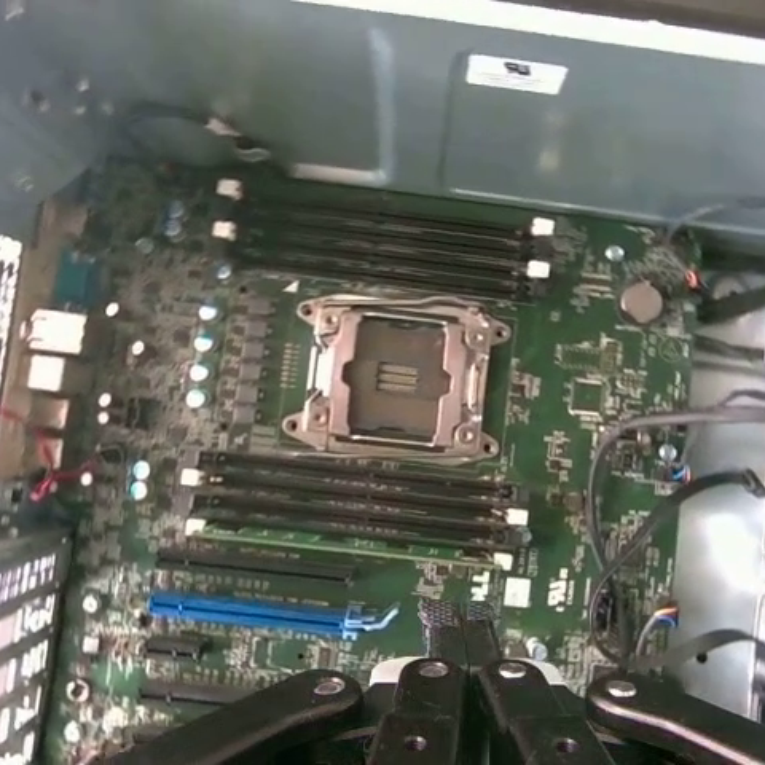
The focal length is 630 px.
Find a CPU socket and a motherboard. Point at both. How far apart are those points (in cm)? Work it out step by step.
CPU socket: pixel (396, 365), depth ≈ 30.0 cm
Motherboard: pixel (343, 407), depth ≈ 29.2 cm
Difference across the image ≈ 3.1 cm
Depth difference = 30.0 - 29.2 = 0.8 cm
Straight-line distance = √(difference across the image² + depth difference²) = √(3.1² + 0.8²) = 3.2 cm
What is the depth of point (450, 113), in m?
0.231
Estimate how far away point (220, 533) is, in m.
0.270
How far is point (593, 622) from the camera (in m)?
0.284
